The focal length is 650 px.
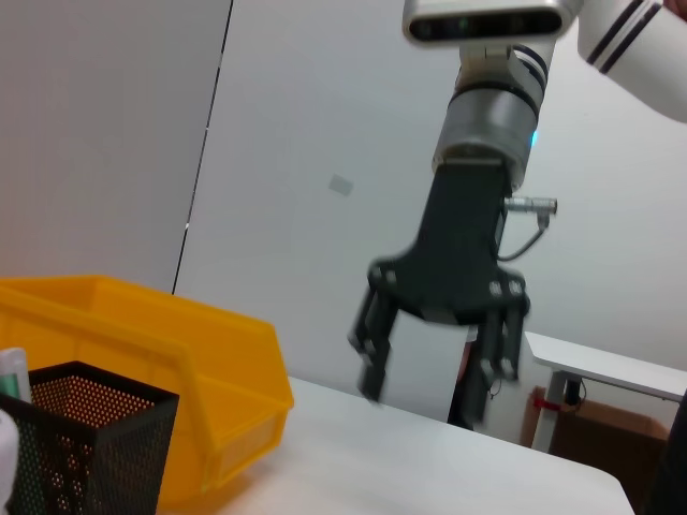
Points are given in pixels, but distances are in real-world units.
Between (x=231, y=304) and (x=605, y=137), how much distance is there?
2117 mm

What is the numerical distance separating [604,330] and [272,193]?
6.803 ft

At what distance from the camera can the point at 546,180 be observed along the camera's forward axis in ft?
8.615

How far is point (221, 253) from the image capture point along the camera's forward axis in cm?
90.9

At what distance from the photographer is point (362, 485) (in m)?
0.582

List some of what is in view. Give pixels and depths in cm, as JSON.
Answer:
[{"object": "trash can", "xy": [162, 355], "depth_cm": 43.8}]

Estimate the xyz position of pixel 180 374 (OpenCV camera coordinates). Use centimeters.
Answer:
(-10.3, 7.6, 43.5)

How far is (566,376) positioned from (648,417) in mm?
693

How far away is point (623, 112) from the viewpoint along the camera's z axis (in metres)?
2.554

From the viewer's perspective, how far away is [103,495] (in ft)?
1.029

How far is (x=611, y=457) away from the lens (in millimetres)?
2338

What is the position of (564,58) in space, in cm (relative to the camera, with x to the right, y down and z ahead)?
(89.3, -79.4, 259.2)

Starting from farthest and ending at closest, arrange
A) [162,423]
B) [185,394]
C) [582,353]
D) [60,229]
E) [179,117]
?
1. [582,353]
2. [179,117]
3. [60,229]
4. [185,394]
5. [162,423]

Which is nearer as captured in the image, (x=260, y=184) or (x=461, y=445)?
(x=461, y=445)

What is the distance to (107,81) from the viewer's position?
26.64 inches

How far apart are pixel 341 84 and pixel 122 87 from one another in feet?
0.942

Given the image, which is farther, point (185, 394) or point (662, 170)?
point (662, 170)

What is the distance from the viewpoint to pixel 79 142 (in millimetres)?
658
